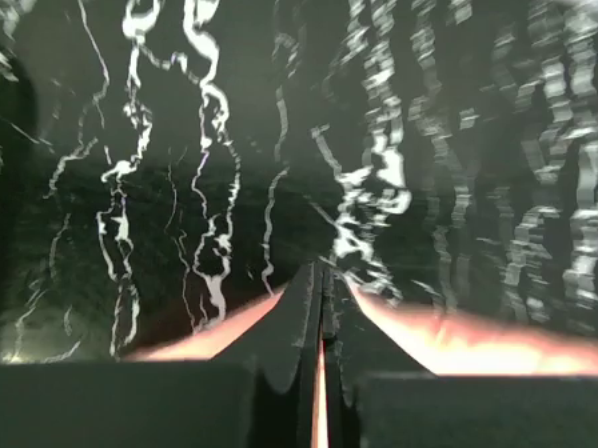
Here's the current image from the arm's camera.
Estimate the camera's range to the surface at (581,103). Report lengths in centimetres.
45.7
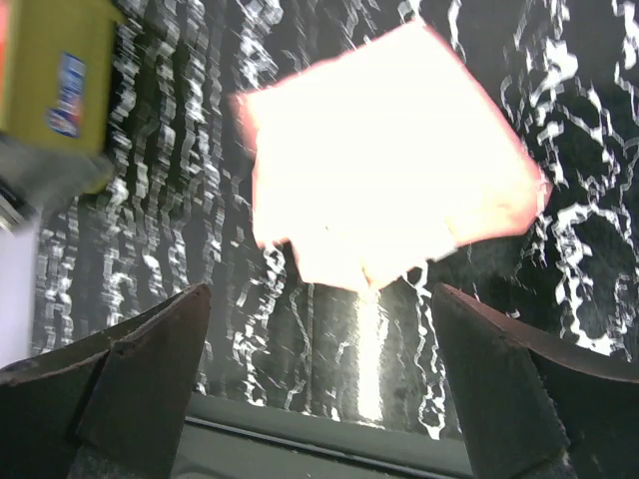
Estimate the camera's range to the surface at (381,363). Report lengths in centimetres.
40.2
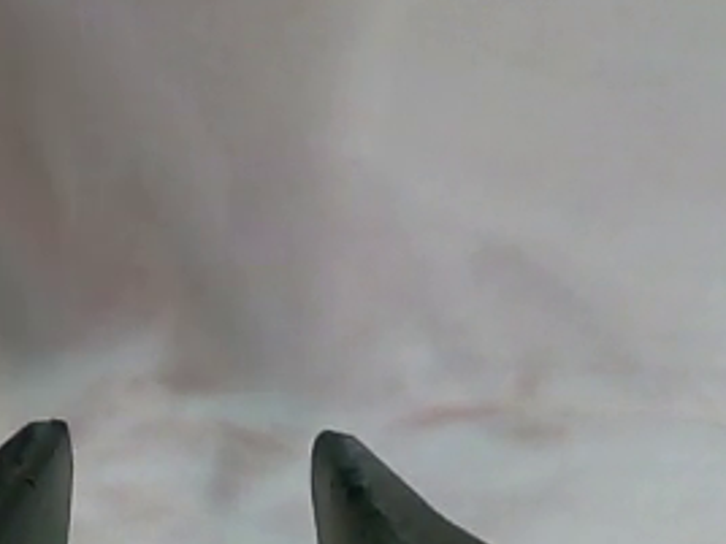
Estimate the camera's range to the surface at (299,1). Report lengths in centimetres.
16.3
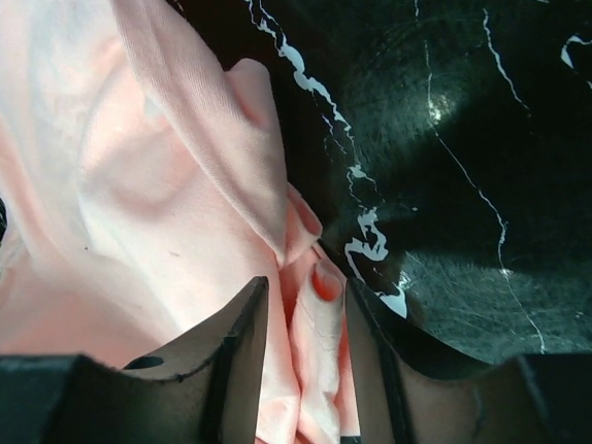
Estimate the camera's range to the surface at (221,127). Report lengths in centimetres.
13.3
